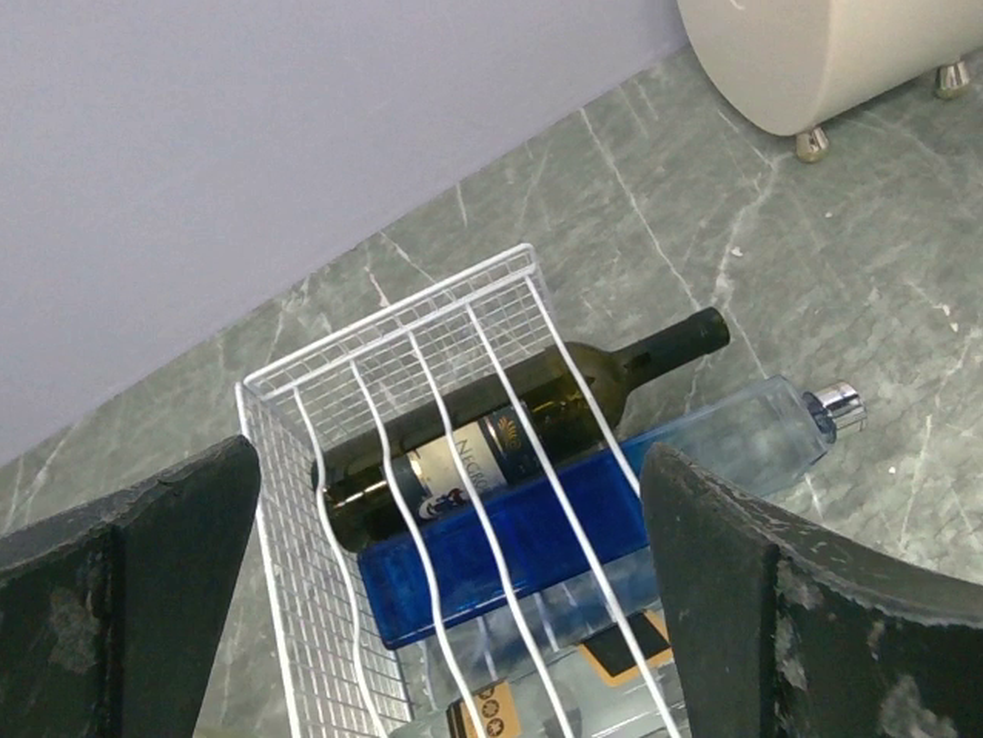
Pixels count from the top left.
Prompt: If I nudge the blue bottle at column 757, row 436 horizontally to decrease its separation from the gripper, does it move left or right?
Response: Left.

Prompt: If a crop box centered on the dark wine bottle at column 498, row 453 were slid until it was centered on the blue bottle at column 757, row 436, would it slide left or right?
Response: Right.

